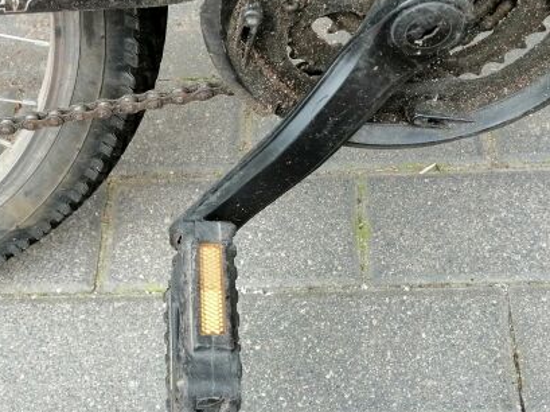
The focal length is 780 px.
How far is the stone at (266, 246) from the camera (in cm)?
63.1
